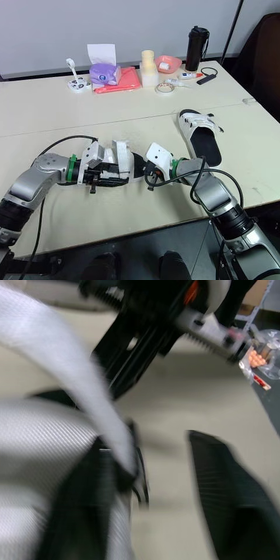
1. Estimate the distance from the camera to pixel (156, 318). (in millimetres) Answer in JSON.
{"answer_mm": 121}
2. Give the depth of pixel (120, 383) relative to the camera. (in millimetres) Answer in JSON.
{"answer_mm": 129}
3. Is pixel (234, 481) farther from the camera than pixel (126, 359), or is it the other way around? Answer in JSON.
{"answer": "pixel (126, 359)"}
4. For my depth test, please say which of pixel (125, 472) and pixel (143, 318) is the farther object. Answer in JSON.
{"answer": "pixel (143, 318)"}
